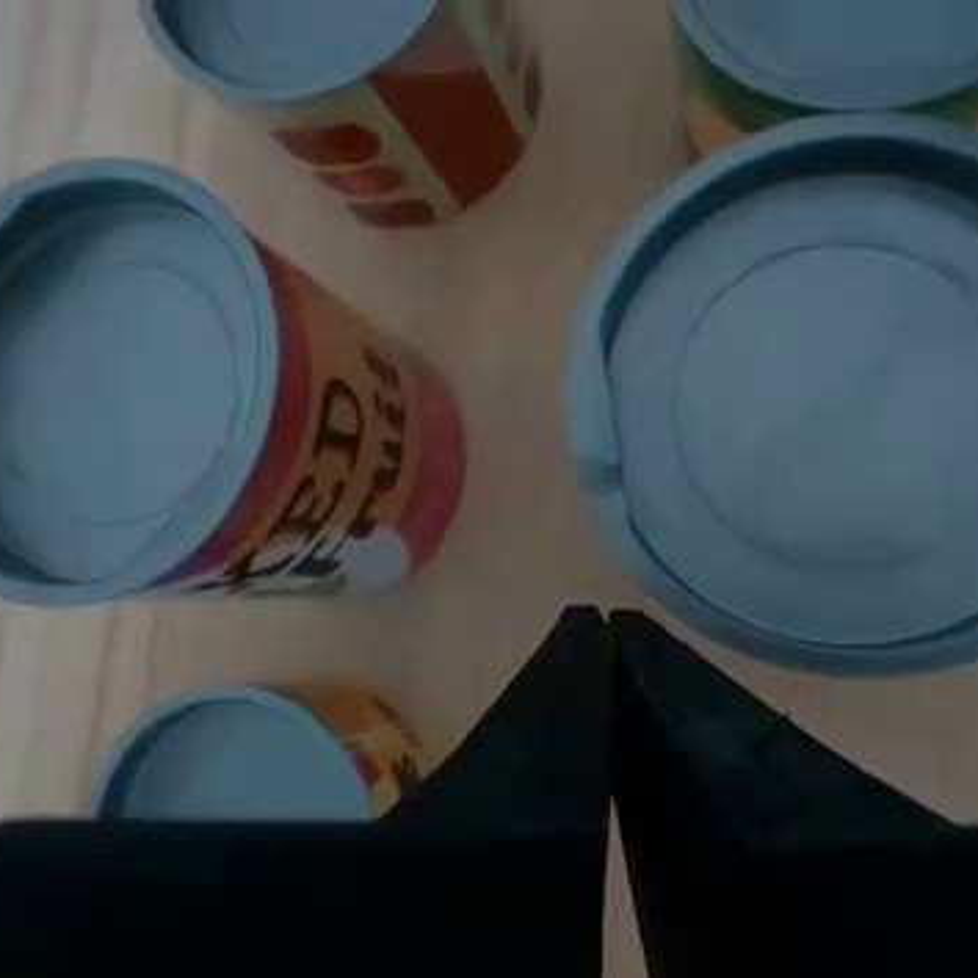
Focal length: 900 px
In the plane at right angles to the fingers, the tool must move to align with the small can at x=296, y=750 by six centimetres left and four centimetres down.
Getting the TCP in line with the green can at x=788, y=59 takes three centimetres right and seven centimetres up.
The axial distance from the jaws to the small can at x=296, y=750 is four centimetres.
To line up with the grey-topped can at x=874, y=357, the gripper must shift right.
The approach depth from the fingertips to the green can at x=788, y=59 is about five centimetres.
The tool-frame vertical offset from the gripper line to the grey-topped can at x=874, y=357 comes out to four centimetres up.
